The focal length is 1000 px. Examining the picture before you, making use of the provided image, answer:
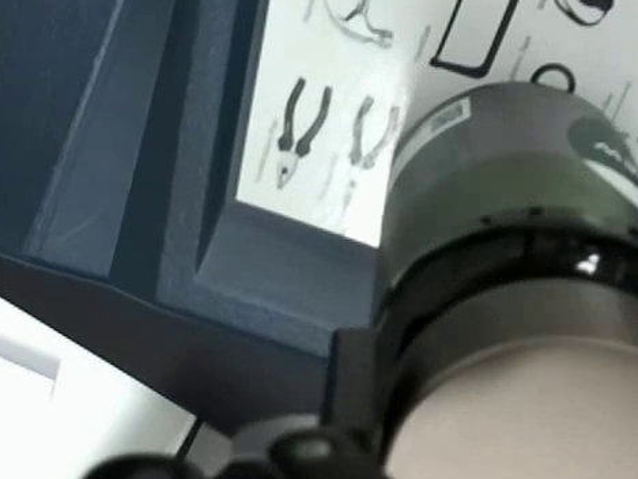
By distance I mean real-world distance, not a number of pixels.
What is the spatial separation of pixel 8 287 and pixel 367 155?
0.643 feet

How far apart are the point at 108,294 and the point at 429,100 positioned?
0.185 meters

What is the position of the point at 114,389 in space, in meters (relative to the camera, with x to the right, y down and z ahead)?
(-0.082, 0.061, 0.408)

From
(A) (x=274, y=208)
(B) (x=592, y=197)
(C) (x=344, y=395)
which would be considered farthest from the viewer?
(A) (x=274, y=208)

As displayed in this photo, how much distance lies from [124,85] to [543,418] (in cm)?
15.1

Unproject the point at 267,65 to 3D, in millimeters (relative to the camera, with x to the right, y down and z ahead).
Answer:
(-12, -43, 250)

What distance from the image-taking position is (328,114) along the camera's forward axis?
25.3 cm

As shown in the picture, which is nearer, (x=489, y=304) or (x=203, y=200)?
(x=489, y=304)

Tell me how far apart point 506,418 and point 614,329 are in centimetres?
2.1

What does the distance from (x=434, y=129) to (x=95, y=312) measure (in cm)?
20.7

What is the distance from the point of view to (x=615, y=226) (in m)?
0.169

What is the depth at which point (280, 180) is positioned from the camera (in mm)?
262

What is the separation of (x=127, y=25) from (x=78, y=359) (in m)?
0.192

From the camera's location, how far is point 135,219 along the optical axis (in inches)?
10.72

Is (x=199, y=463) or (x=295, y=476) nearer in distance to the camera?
(x=295, y=476)

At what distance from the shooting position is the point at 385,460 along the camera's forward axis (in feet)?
0.503

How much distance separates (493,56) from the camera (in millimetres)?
240

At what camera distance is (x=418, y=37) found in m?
0.242

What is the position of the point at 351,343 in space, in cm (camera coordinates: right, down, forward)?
(0.5, 1.6, 15.1)

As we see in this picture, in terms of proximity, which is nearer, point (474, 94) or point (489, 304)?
point (489, 304)

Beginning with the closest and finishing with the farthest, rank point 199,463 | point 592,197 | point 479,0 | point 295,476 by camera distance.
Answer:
point 295,476
point 592,197
point 479,0
point 199,463

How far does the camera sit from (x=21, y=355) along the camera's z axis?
411 millimetres

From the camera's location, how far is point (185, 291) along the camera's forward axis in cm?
27.8
